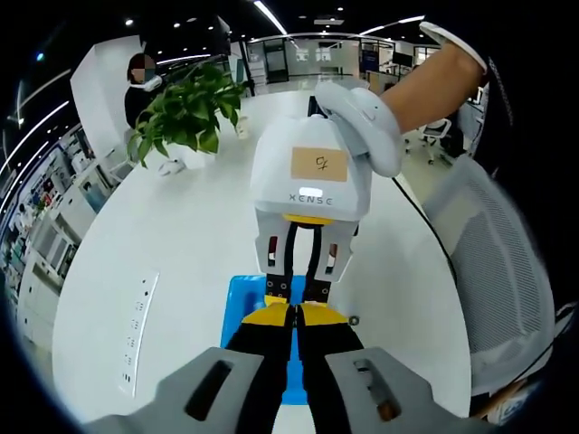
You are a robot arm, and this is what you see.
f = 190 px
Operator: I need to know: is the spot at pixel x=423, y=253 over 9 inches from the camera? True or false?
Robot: True
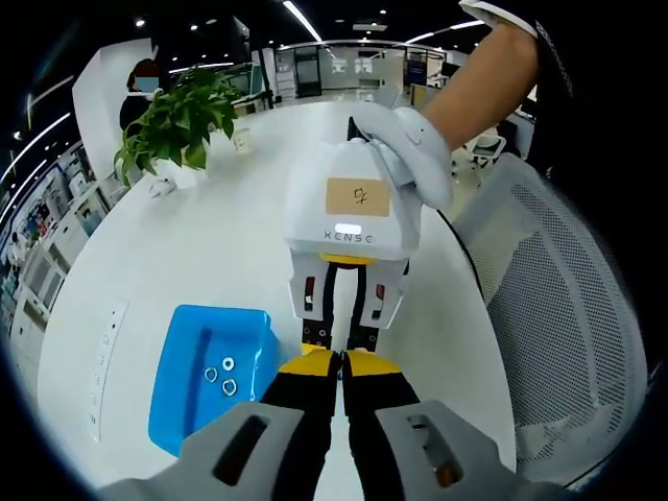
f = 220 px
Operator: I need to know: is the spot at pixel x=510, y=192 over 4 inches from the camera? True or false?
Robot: True
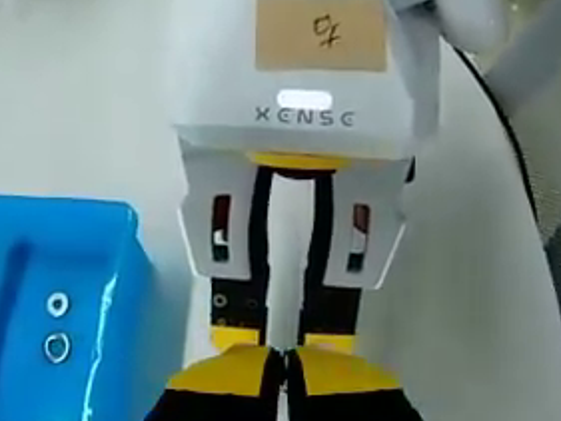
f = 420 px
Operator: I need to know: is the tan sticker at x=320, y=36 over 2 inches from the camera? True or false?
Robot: True
